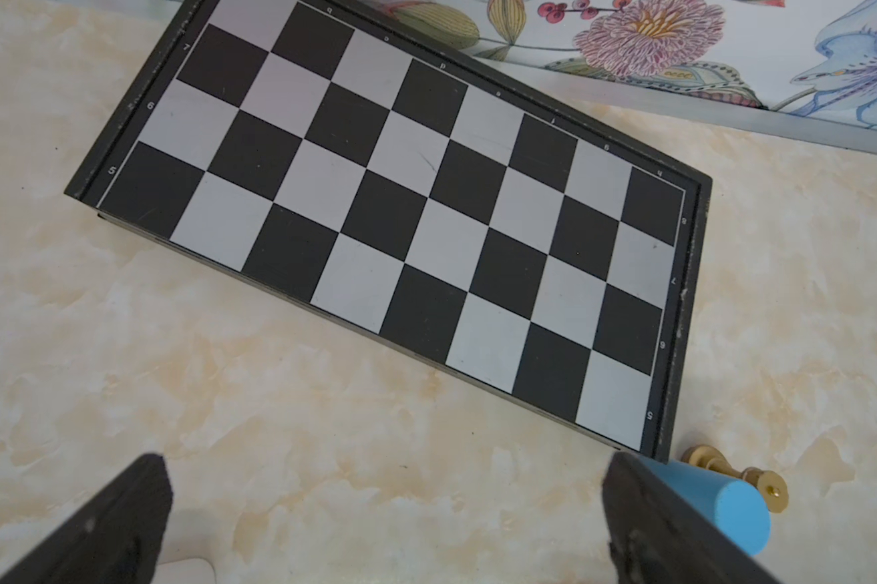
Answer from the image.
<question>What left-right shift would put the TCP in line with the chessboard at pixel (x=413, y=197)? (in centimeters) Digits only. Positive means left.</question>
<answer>-1.3</answer>
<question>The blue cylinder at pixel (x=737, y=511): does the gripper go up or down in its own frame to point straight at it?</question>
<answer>down</answer>
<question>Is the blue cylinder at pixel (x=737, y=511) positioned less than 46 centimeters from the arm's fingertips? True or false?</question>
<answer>True</answer>
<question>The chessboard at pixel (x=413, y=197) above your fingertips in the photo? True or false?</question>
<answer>True</answer>
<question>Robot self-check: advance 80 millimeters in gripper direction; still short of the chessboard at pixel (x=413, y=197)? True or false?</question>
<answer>True</answer>
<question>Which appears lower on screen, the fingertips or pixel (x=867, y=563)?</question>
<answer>Pixel (x=867, y=563)</answer>
